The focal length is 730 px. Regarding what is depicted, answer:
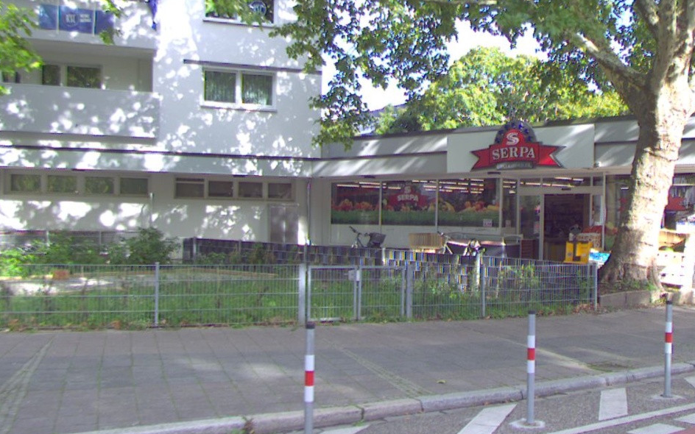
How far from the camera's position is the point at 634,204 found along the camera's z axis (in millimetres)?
14126

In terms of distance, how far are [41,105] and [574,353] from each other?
19373mm

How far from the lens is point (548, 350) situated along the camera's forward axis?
9.04 m

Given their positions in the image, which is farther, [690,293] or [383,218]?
[383,218]

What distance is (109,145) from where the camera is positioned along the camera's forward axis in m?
24.0

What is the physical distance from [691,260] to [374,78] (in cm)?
904

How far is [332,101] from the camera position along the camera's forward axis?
18.3 metres

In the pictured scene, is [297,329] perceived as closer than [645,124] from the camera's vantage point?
Yes

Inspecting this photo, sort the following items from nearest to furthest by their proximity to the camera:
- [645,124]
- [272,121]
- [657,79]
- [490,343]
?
1. [490,343]
2. [657,79]
3. [645,124]
4. [272,121]

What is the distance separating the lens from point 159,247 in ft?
67.8

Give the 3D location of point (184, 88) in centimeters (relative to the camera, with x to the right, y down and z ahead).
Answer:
(-532, -405, 2452)

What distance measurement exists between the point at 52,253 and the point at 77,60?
986 centimetres

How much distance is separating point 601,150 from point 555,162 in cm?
113

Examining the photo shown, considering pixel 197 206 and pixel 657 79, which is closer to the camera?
pixel 657 79

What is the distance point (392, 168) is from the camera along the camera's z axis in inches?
843

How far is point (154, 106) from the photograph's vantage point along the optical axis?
2393cm

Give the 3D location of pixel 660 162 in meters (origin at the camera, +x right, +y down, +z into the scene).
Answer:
(6.12, -1.04, 13.94)

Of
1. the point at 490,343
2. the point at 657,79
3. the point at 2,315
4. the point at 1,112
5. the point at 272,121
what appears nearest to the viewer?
the point at 490,343

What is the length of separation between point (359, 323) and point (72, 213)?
1570cm

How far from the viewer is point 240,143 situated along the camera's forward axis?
81.7ft

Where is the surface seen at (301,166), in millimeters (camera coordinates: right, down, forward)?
(-1436, -1547, 23519)

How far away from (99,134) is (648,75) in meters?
17.1

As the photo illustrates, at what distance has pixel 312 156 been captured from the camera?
25.5m
